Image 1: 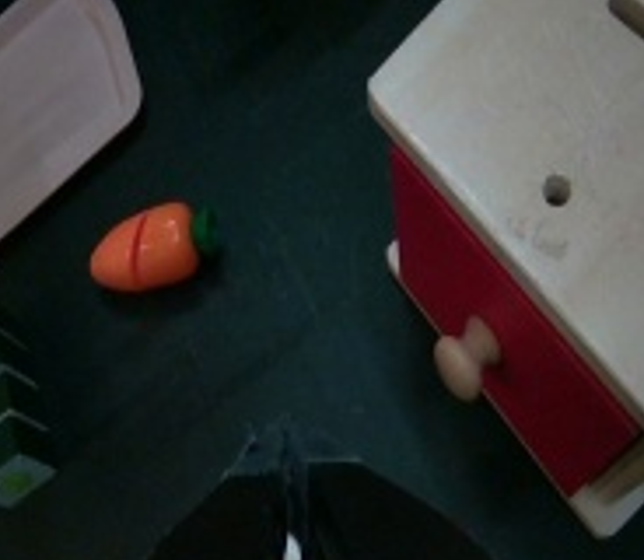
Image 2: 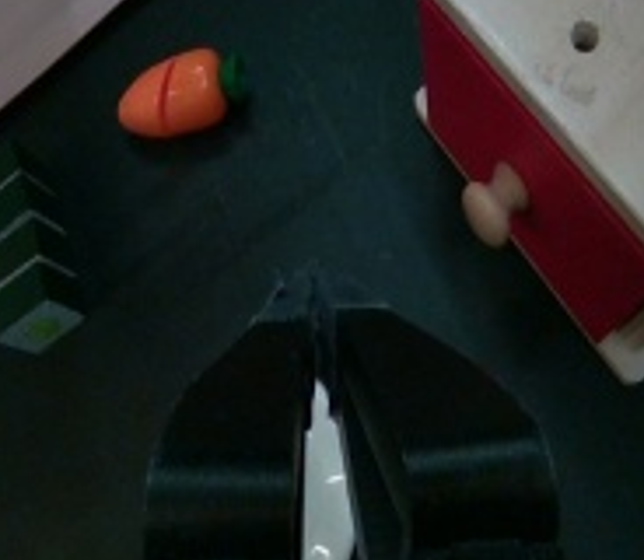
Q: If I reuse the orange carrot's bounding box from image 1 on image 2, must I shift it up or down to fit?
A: Up
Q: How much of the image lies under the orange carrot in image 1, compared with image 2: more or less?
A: Less
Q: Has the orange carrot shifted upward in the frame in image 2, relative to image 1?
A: Yes
